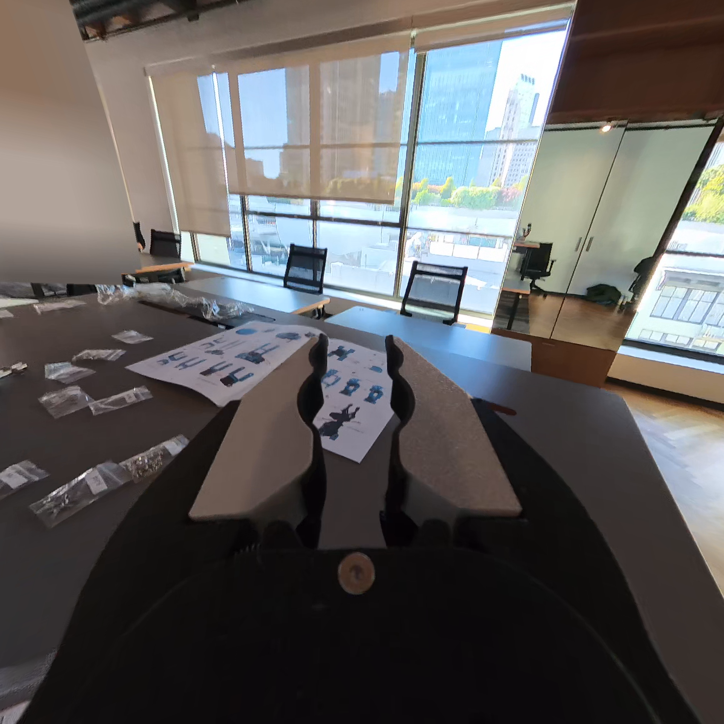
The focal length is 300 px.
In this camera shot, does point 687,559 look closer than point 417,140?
Yes

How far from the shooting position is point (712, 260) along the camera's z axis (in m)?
2.474

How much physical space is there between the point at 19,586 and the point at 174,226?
574.8 cm

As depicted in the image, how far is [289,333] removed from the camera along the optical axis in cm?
61.9

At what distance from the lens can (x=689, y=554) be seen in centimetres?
25.9

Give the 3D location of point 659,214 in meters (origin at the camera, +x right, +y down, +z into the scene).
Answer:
(2.010, -0.995, 2.053)

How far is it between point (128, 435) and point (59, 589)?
0.165m

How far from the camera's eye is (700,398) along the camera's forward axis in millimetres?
2707

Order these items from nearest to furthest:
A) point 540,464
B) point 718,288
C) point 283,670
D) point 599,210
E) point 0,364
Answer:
point 283,670 → point 540,464 → point 0,364 → point 599,210 → point 718,288

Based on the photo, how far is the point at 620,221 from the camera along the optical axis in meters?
2.154

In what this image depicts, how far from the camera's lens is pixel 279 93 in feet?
11.536

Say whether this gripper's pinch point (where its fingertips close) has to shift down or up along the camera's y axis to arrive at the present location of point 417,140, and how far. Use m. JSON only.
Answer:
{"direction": "up", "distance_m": 2.246}

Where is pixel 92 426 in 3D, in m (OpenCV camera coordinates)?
(-0.311, 0.074, 0.350)

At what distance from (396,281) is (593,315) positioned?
201.8cm

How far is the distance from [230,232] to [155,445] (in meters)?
4.910

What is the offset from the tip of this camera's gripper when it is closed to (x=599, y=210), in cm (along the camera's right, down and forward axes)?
(171.0, -107.7, 203.0)

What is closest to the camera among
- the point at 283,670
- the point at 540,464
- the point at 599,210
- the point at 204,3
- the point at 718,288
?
the point at 283,670

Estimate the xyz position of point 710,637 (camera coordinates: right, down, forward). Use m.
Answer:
(0.236, 0.186, 0.205)

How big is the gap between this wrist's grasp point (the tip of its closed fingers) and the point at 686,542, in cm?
35.5

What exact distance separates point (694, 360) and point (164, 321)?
393.1 cm

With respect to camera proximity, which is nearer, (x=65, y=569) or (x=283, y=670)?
(x=283, y=670)

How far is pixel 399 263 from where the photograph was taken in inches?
141.97

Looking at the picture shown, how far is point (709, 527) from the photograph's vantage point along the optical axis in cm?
151.8

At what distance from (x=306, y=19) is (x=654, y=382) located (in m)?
4.632

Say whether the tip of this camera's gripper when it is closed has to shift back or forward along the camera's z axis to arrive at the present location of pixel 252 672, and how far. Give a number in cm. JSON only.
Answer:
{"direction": "back", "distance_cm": 11.3}

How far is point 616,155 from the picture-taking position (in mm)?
2047

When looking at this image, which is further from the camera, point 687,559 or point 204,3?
point 204,3
